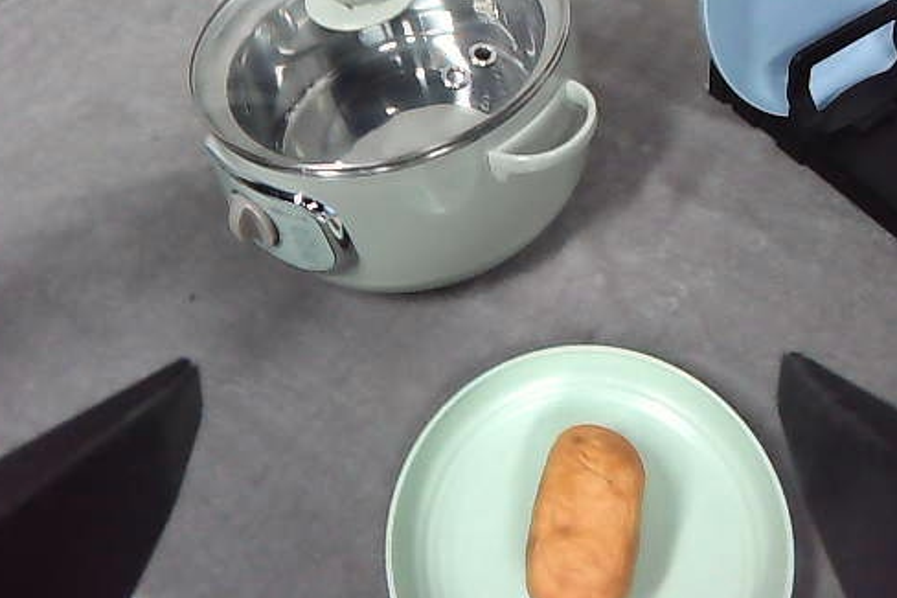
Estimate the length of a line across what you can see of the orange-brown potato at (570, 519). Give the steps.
True span ≈ 5.0 cm
Opposite edges: (532, 516), (638, 526)
Span in pixels = √((638 - 532)² + (526 - 516)²) = 106 px
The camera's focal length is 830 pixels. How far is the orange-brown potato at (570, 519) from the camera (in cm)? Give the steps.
Depth = focal length × true span / span in pixels = 830 × 5.0 / 106 = 39.2 cm
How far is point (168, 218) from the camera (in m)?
0.629
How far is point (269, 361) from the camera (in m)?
0.534
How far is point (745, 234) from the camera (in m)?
0.541
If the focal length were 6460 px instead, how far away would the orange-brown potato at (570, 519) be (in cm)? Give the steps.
Depth = focal length × true span / span in pixels = 6460 × 5.0 / 106 = 304.7 cm
